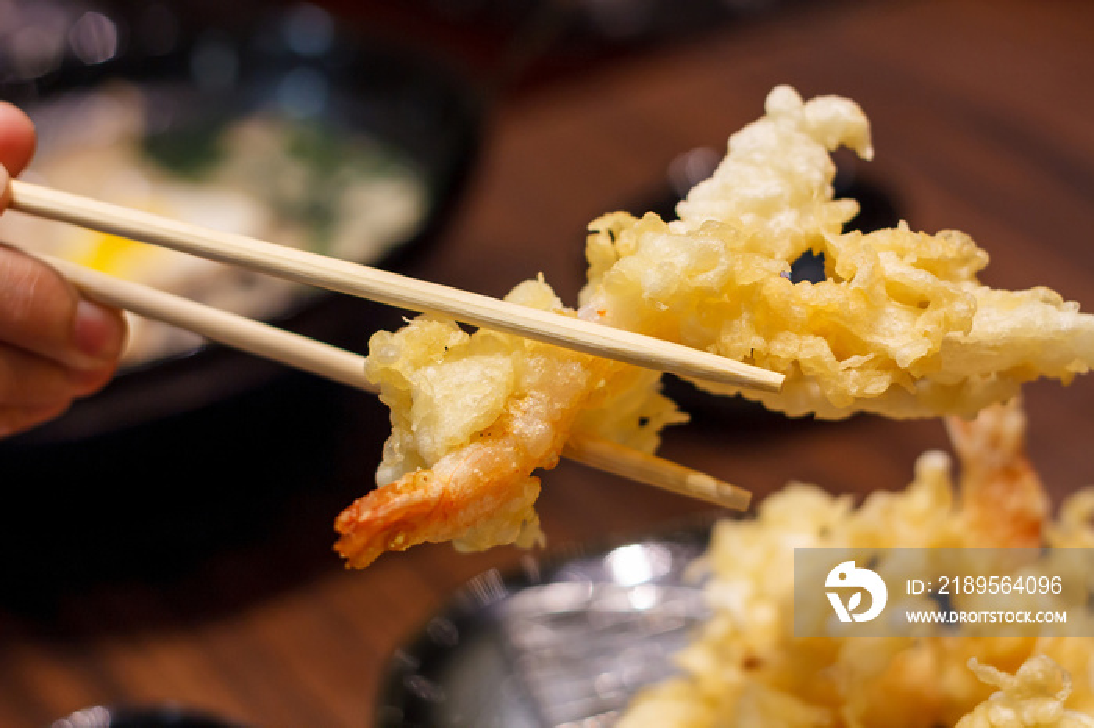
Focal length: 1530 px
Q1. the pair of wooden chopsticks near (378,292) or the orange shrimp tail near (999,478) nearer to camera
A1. the pair of wooden chopsticks

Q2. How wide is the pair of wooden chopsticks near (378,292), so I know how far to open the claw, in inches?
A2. approximately 0.8in

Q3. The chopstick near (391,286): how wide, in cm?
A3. approximately 0.5cm

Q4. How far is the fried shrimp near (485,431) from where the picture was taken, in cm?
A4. approximately 24.8cm

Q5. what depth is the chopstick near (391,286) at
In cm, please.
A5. approximately 25.2cm

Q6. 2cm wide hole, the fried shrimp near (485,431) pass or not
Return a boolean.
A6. false

